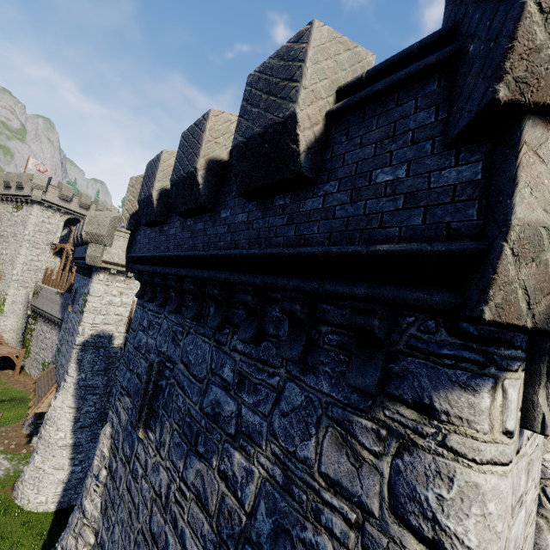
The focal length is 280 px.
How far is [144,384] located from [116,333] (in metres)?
13.3

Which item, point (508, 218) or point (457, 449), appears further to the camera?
point (457, 449)

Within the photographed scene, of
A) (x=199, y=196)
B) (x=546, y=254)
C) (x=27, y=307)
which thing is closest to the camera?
(x=546, y=254)

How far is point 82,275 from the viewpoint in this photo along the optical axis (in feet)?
69.4

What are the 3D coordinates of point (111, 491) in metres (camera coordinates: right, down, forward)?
(-4.35, 5.74, 7.30)

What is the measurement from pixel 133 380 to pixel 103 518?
139 inches

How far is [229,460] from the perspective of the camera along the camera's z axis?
13.5 feet

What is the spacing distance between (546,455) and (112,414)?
10.3 meters

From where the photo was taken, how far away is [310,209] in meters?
3.25

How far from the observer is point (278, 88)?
11.0ft

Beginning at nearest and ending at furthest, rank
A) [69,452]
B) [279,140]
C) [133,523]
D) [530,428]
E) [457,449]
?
[457,449], [530,428], [279,140], [133,523], [69,452]

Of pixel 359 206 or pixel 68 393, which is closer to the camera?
pixel 359 206

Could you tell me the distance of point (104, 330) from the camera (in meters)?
17.6

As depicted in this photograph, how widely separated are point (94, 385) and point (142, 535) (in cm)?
1451

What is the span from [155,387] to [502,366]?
6.66 meters

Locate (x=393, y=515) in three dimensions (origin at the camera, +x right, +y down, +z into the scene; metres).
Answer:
(1.02, 2.08, 2.38)

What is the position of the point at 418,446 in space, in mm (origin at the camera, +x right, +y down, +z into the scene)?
(1224, 1466, 2352)

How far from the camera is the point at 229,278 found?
4395 mm

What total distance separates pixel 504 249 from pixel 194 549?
5.74m

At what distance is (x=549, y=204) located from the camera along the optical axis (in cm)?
166

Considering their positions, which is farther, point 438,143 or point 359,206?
point 359,206

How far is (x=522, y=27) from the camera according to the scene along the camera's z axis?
1.58 m

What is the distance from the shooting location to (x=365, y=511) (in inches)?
100
